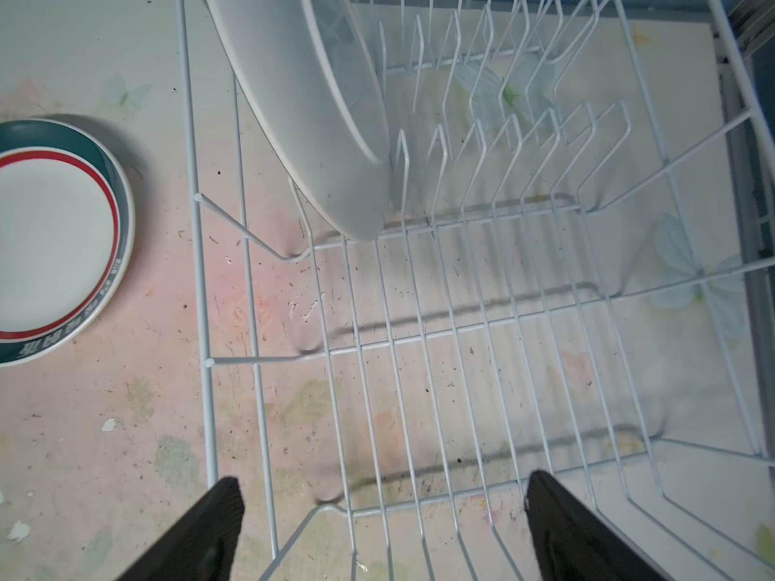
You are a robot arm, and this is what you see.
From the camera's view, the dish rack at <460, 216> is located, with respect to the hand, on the right.
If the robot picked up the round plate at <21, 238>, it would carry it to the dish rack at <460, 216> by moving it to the right in the frame.
